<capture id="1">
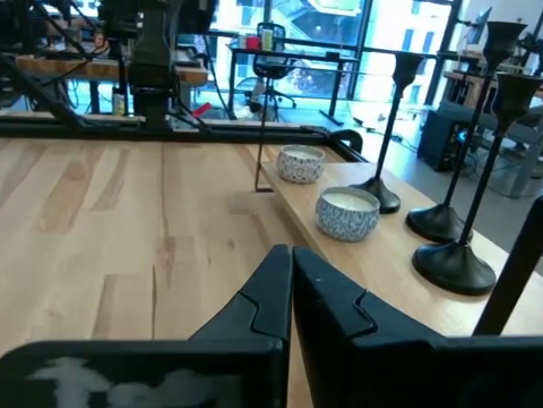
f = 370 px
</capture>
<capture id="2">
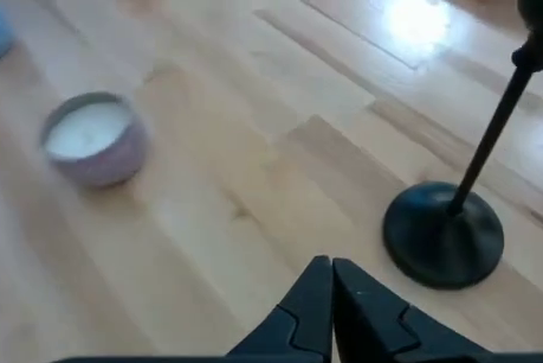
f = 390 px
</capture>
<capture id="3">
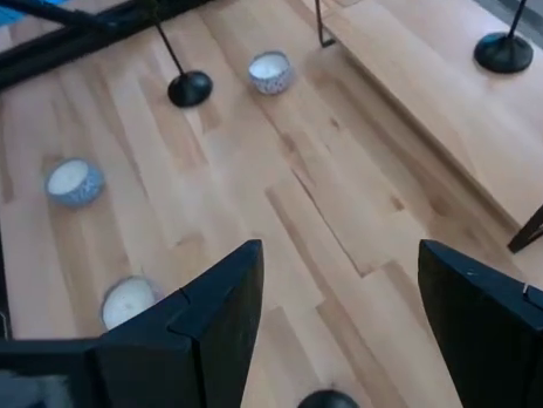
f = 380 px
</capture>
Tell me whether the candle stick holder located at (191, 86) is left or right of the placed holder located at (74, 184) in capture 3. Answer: right
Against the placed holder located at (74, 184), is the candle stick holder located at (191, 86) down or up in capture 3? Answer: up
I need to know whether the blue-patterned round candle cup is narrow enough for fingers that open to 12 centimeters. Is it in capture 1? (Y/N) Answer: Y
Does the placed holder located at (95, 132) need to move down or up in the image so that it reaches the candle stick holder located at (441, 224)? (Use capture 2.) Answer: down
